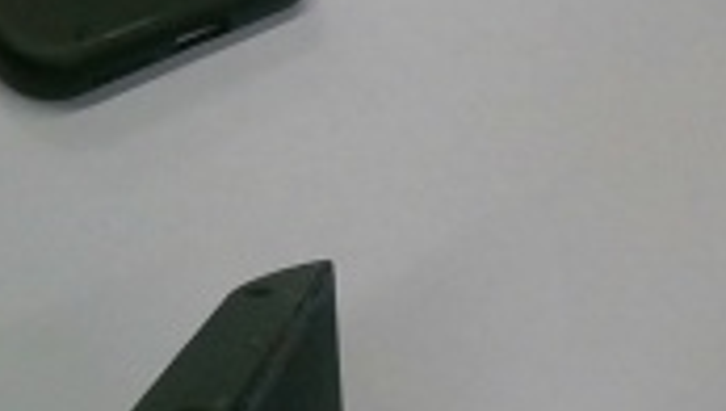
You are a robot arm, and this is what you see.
- Estimate the camera's range to point (136,392). No need to be exact. Don't use digits.
- one hundred sixty-six millimetres
- What is the Euclidean distance between point (136,392) and point (618,157)? No need to be exact. Don't use digits.
- one hundred thirty-three millimetres
- At what distance from the camera does point (291,337) appear? No need to be exact. Don't use digits.
- eighty-eight millimetres
